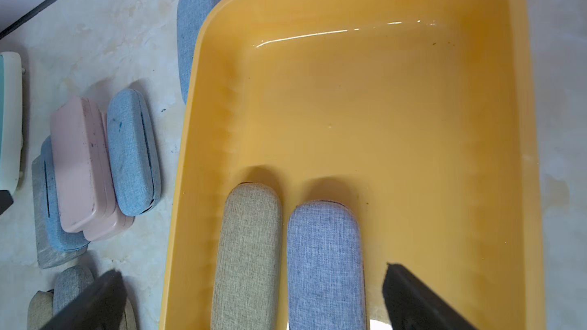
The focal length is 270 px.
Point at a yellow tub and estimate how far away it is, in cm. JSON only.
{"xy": [360, 98], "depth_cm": 26.5}
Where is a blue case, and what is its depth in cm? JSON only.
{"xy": [135, 170], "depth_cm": 33.9}
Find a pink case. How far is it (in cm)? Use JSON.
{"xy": [81, 159], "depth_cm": 35.2}
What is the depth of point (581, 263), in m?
0.187
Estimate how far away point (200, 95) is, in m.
0.274
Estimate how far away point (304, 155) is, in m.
0.279
